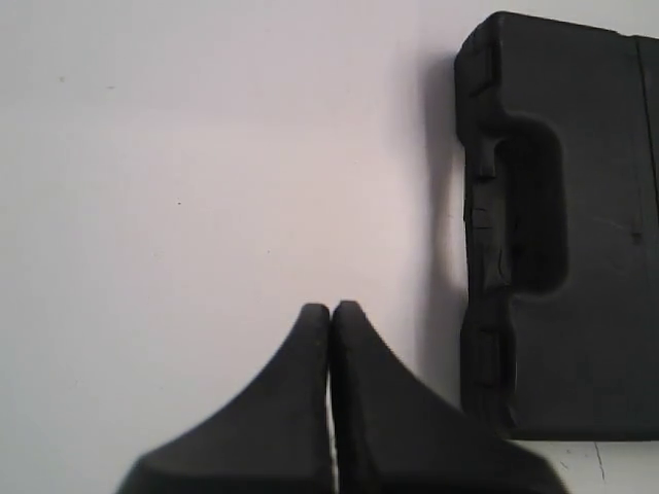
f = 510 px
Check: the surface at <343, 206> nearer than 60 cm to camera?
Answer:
yes
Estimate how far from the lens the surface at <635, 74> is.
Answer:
about 36.1 cm
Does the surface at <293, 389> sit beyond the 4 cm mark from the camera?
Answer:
yes
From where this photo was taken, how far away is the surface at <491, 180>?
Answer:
about 34.1 cm
